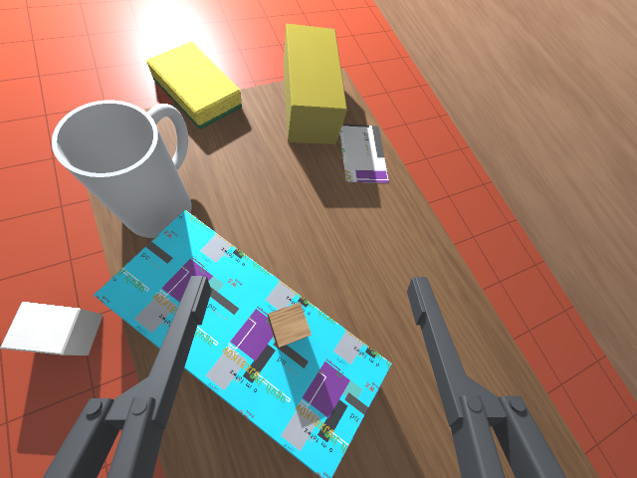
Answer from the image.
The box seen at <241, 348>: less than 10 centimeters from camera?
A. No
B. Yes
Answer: A
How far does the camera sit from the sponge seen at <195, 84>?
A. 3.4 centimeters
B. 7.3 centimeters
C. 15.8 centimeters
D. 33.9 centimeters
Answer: D
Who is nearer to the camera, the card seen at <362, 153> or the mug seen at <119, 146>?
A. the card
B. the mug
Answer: B
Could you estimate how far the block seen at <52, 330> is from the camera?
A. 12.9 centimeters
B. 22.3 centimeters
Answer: B
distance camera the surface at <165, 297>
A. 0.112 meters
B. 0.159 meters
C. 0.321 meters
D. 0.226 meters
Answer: D
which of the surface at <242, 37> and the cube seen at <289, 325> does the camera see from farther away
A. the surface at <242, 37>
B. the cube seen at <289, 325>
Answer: A
